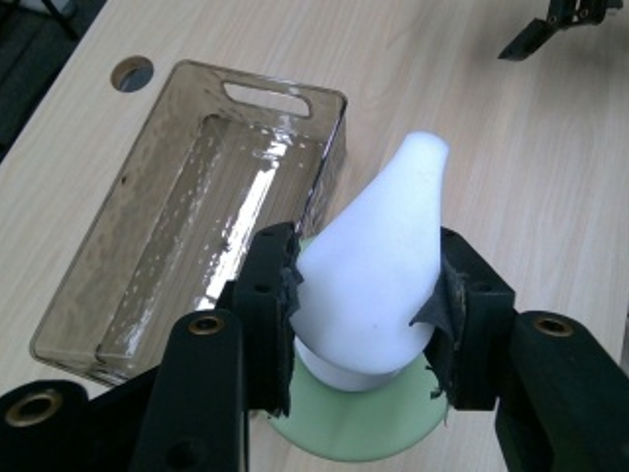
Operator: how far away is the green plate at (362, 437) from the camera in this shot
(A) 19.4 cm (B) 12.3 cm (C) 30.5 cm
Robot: B
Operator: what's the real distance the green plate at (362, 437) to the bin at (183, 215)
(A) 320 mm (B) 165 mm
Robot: A
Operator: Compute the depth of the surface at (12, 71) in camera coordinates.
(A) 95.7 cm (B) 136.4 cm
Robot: B
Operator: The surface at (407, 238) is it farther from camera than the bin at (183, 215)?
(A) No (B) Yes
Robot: A
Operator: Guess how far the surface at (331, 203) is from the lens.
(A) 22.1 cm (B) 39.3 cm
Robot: B
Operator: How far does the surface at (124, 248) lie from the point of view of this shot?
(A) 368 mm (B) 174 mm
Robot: A
